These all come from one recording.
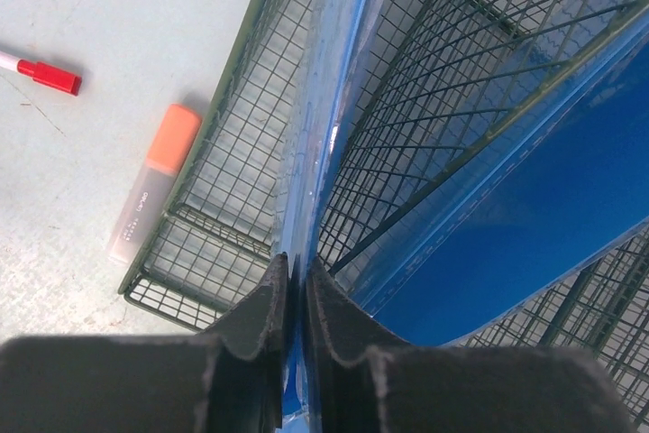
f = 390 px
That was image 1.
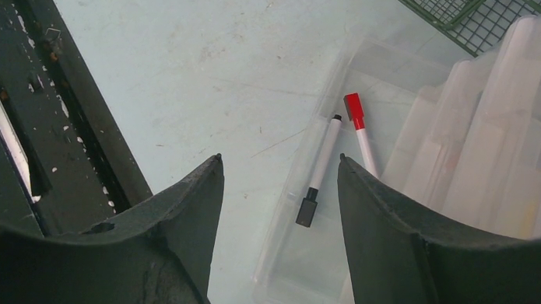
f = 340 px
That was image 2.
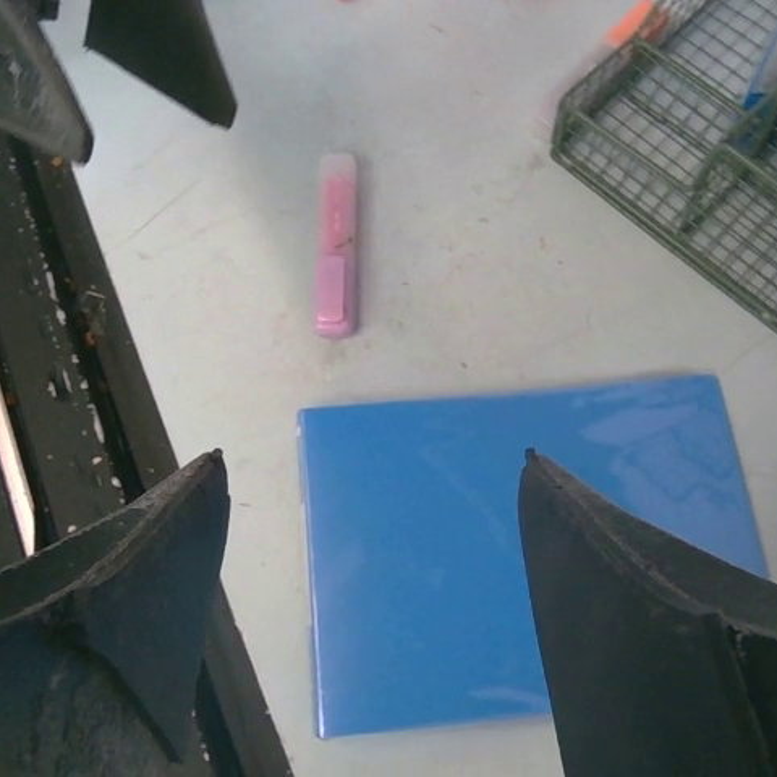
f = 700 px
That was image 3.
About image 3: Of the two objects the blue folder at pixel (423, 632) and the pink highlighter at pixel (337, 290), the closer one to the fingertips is the blue folder.
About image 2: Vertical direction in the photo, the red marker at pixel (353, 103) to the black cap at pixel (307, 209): down.
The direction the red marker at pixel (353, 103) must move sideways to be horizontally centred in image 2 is left.
